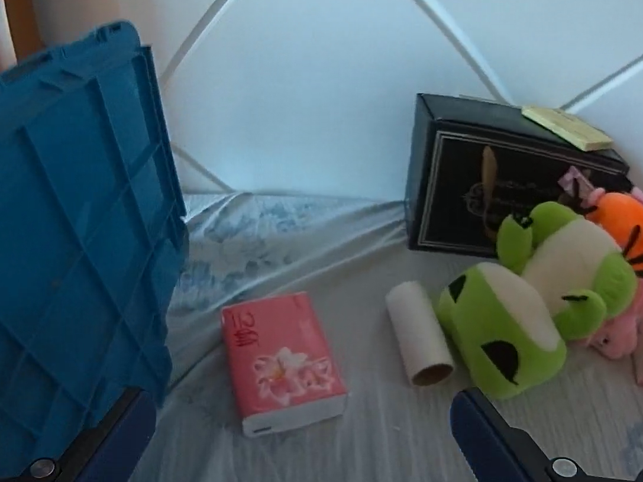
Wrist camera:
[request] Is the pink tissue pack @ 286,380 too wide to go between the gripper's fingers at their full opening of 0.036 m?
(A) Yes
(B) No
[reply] (A) Yes
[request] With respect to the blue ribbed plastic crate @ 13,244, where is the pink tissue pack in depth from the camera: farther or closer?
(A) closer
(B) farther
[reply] (B) farther
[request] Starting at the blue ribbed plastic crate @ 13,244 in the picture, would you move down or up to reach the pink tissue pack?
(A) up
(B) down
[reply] (B) down
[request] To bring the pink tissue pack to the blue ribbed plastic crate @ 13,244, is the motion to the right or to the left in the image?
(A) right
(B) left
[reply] (B) left
